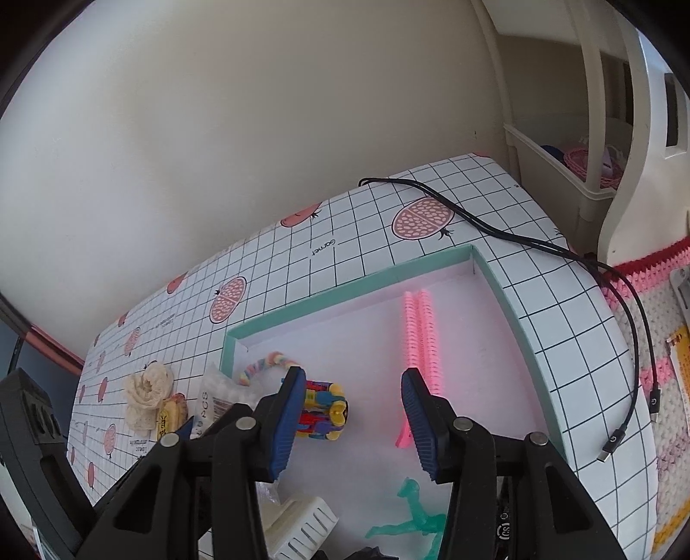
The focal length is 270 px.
> Which is the more distant of the surface at (286, 321) and the surface at (163, 264)? Reply in plain English.
Looks like the surface at (163, 264).
> How far apart, point to point, are the surface at (183, 392) and the surface at (455, 280)? Answer in metres. Reply in plain English.
roughly 0.322 metres
> quick check: the surface at (348, 86) or the surface at (560, 262) closer to cam? Reply in plain English.
the surface at (560, 262)
> How far is the surface at (348, 86) away from the surface at (286, 321)? Answer in metres. Reply in plain English.
Somewhere around 0.329 metres.
